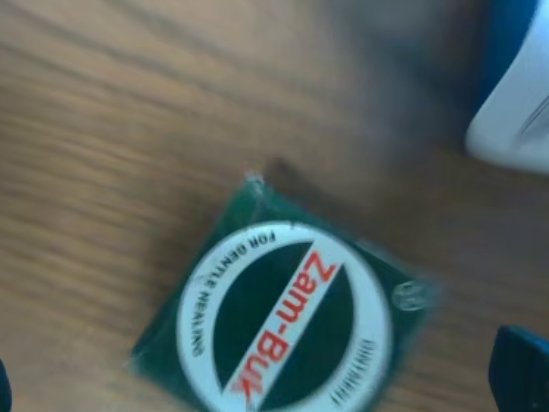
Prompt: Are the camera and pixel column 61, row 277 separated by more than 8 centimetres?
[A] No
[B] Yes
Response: [B]

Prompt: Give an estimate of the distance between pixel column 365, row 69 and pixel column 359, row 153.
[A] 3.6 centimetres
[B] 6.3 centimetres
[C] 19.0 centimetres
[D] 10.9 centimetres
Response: [A]

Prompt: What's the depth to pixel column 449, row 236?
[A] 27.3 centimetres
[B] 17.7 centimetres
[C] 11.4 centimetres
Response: [B]

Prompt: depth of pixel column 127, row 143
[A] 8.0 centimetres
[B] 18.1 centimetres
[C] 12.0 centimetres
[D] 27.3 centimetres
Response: [B]

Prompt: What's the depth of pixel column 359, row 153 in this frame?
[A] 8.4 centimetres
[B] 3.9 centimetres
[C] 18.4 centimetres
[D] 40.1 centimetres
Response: [C]

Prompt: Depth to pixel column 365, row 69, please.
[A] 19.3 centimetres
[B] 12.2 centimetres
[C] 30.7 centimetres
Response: [A]

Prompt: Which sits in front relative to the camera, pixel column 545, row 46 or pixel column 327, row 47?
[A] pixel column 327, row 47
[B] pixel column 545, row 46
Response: [B]

